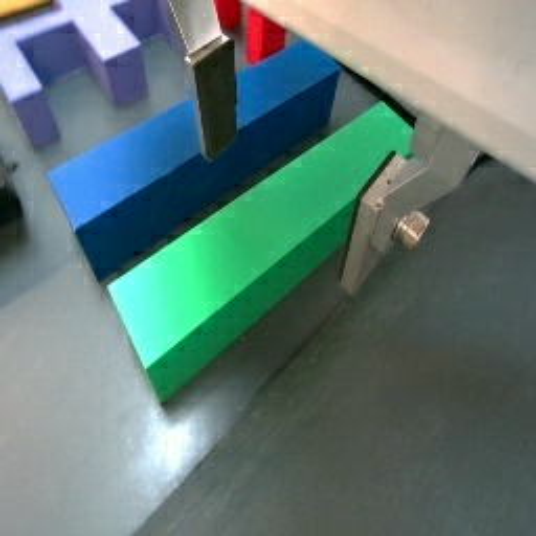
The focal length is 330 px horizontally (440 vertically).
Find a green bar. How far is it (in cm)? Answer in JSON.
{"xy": [193, 298], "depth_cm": 15.1}
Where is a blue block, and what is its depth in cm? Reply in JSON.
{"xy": [122, 195], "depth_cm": 17.3}
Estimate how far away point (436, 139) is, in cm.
9.1
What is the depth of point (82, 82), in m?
0.269
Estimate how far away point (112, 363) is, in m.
0.173
